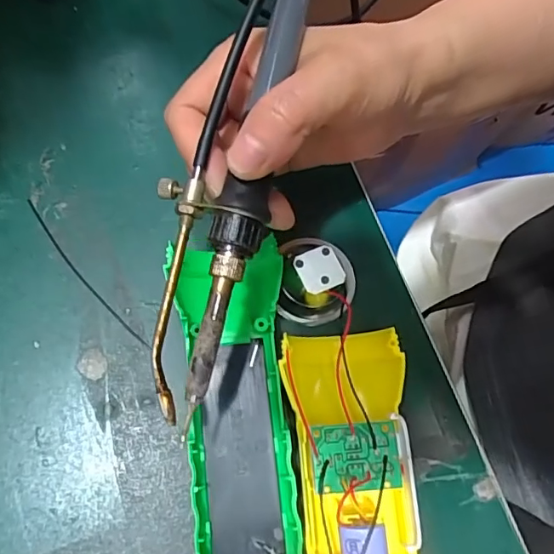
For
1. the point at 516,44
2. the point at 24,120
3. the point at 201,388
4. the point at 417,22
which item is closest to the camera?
the point at 201,388

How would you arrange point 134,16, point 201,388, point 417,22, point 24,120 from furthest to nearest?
point 134,16
point 24,120
point 417,22
point 201,388

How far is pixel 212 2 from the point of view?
313mm

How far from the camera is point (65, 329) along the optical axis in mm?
245

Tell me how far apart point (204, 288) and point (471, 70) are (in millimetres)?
158

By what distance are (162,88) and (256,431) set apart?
19.9cm

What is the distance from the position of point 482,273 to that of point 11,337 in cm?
28.6

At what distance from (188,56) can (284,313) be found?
0.555 ft

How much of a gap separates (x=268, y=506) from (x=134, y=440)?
6.7 cm

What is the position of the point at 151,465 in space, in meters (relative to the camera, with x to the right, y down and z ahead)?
(-0.057, 0.085, 0.231)

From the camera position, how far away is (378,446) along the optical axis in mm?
215

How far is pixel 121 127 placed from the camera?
0.923 ft

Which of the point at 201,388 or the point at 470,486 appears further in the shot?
the point at 470,486

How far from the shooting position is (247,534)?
0.221 meters

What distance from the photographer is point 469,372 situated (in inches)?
12.55

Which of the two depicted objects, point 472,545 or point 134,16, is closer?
point 472,545

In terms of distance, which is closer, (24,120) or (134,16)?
(24,120)

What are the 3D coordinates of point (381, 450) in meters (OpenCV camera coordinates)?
(0.042, 0.071, 0.215)

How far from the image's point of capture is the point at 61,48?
0.297 meters

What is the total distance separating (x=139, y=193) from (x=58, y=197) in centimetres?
4.3

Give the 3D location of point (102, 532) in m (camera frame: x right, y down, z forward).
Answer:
(-0.075, 0.110, 0.220)

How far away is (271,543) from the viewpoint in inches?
8.68

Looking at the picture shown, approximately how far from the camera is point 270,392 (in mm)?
232
